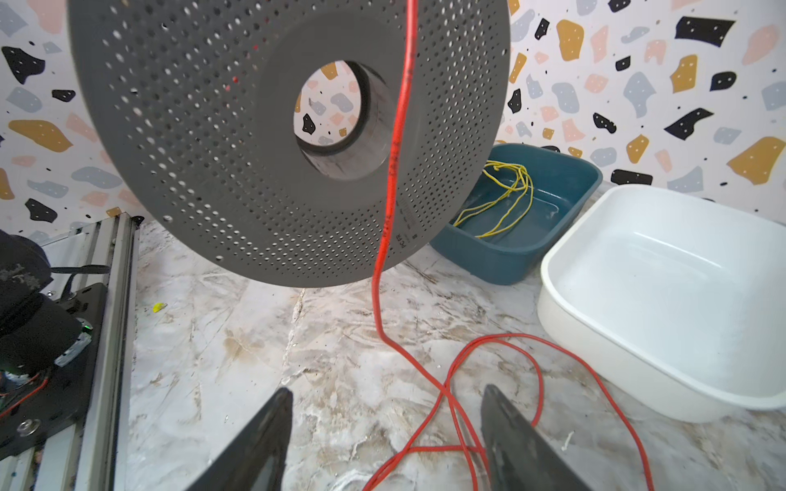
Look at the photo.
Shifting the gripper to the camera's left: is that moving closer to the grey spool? yes
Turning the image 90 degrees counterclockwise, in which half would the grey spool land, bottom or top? bottom
